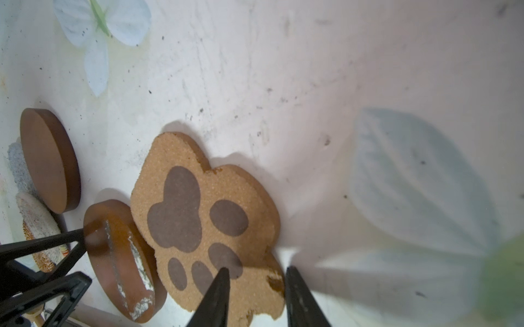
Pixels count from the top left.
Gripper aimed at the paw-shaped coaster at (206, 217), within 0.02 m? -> No
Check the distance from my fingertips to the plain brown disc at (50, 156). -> Approximately 0.239 m
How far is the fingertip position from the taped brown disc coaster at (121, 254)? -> Approximately 0.124 m
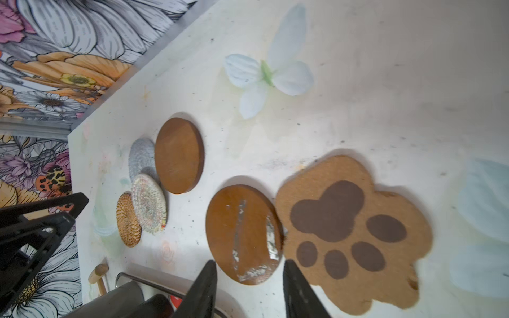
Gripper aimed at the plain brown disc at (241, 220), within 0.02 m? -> No
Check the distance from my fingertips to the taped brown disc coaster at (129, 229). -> Approximately 0.385 m
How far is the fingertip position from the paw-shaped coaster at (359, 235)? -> Approximately 0.108 m
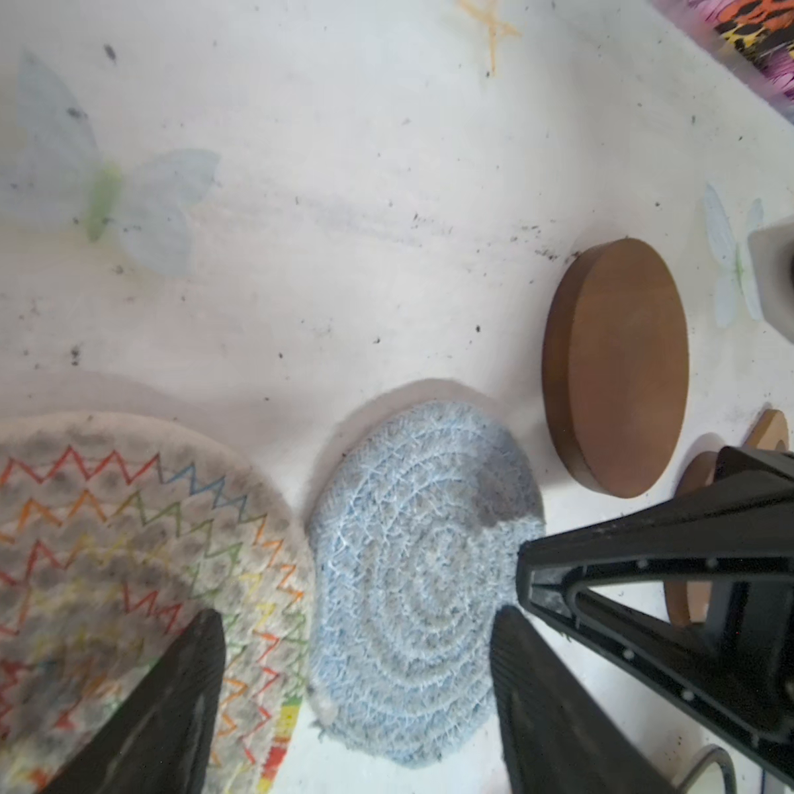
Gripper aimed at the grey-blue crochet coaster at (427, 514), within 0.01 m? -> No
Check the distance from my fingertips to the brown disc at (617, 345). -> Approximately 0.164 m
